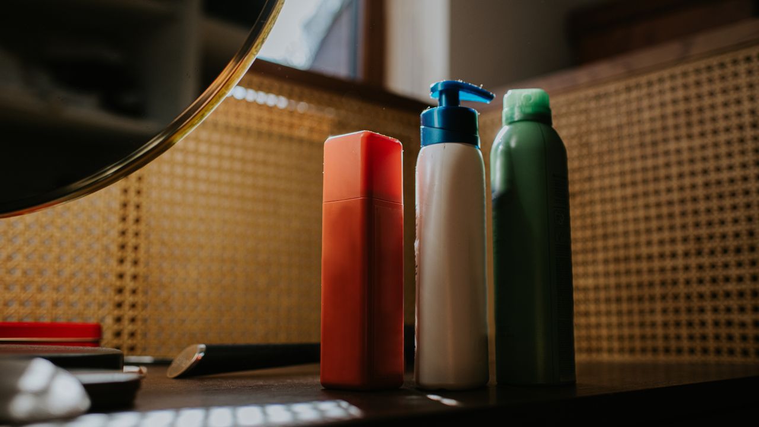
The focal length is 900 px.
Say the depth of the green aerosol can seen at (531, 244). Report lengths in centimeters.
56.8cm
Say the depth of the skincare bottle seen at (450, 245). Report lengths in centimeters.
53.6cm
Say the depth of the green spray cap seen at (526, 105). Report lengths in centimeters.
59.3cm
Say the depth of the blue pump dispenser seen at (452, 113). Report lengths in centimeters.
55.3cm
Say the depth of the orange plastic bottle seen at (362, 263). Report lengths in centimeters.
52.9cm
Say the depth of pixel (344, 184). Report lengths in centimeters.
54.1cm
